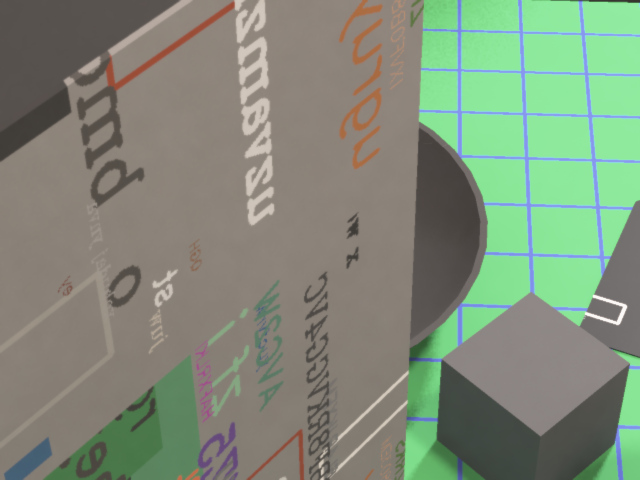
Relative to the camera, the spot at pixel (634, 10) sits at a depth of 79.8 cm.
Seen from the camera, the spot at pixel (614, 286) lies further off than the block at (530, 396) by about 9.9 cm.
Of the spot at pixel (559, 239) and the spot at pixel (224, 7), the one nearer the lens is the spot at pixel (224, 7).
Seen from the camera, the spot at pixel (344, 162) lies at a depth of 35.6 cm.
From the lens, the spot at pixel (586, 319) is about 65.8 cm away.
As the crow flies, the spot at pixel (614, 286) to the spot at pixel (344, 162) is 33.6 cm.
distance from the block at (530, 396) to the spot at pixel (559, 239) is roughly 13.4 cm
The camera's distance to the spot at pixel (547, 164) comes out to 72.2 cm.
